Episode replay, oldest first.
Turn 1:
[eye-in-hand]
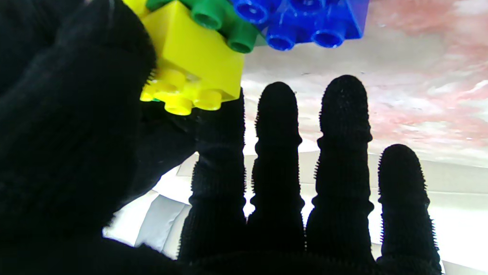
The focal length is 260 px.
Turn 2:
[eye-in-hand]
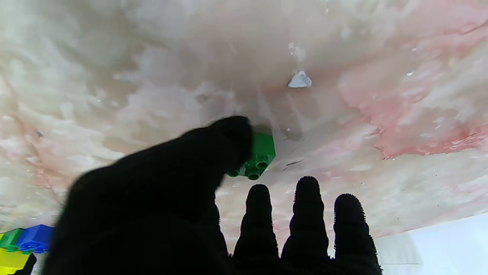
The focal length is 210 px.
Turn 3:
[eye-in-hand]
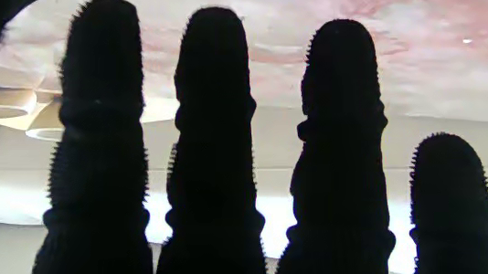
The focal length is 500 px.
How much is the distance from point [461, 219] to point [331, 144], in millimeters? 34
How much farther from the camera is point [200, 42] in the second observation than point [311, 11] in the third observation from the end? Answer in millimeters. 43
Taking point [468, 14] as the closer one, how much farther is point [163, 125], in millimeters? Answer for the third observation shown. 312
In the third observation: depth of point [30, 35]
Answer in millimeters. 414
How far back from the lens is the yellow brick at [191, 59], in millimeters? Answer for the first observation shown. 85
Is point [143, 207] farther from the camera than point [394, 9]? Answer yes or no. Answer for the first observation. Yes.
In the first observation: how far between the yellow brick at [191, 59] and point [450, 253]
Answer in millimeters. 396
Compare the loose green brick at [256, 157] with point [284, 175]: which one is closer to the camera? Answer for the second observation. loose green brick at [256, 157]
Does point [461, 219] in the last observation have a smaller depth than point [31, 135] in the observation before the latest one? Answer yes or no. Yes.
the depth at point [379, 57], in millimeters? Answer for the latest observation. 322
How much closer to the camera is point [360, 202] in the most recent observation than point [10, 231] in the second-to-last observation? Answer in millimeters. 141
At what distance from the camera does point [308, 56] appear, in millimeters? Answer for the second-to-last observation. 117
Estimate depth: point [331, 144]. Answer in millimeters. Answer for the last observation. 117
